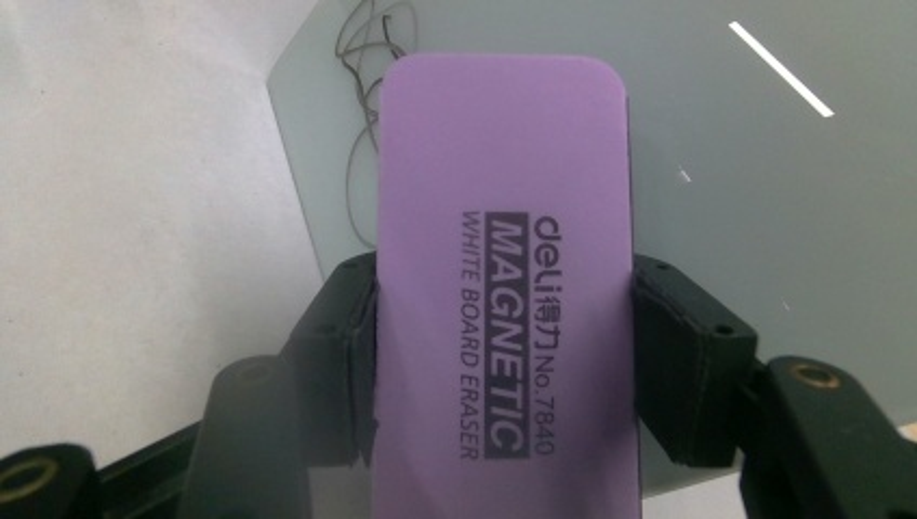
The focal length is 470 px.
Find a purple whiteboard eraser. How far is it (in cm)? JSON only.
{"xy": [507, 416], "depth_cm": 8.2}
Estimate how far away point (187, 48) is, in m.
0.219
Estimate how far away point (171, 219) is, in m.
0.175
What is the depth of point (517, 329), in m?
0.084
